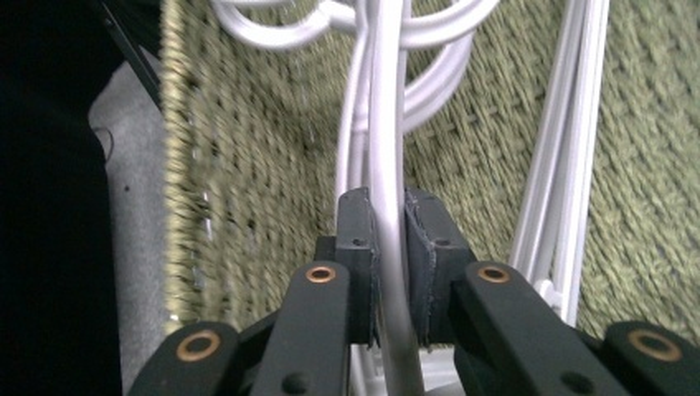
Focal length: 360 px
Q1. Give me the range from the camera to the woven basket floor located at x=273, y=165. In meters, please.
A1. 0.175 m or so.

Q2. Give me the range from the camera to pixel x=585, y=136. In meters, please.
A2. 0.179 m or so.

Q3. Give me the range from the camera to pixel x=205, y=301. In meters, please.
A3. 0.108 m or so.

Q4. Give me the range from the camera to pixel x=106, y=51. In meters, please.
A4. 1.077 m or so.

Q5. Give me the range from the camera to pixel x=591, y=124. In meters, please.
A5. 0.180 m or so.

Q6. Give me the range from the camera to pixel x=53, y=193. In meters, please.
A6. 0.878 m or so.

